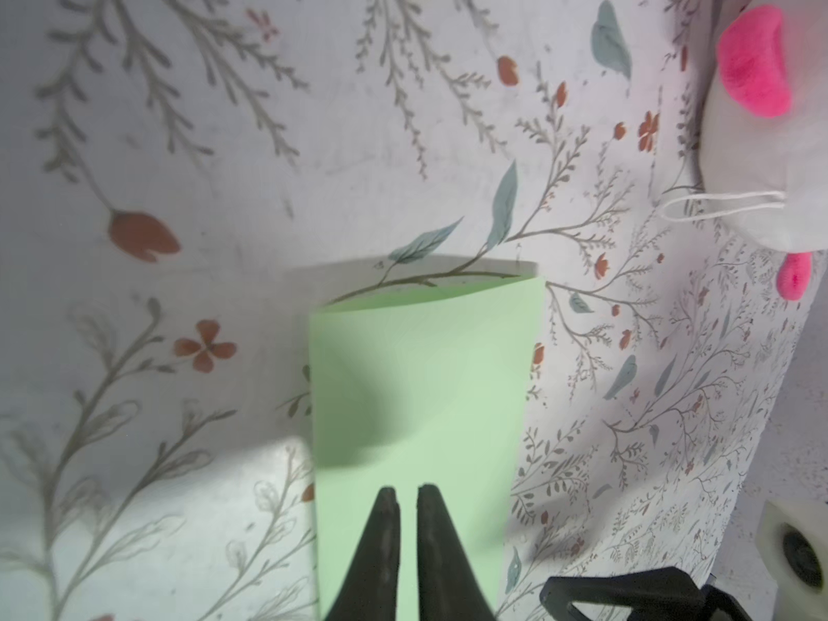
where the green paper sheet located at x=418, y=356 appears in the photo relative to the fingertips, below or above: above
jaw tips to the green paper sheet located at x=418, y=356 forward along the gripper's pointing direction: 0.038 m
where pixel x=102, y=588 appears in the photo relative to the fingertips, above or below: below
